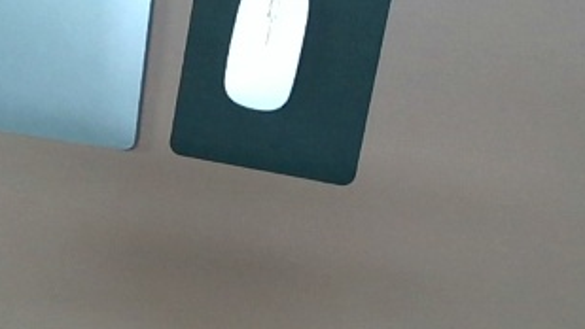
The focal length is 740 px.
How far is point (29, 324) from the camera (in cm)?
66.6
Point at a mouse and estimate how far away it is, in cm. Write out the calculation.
Position in the image: (273, 6)
Endpoints: (231, 35), (300, 49)
Apparent size = √((300 - 231)² + (49 - 35)²) = 70 px
Real size ≈ 5.9 cm
Distance from the camera = focal length × real size / apparent size = 740 × 5.9 / 70 = 62.4 cm
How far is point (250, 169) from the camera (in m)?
0.638
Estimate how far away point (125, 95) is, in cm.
62.1
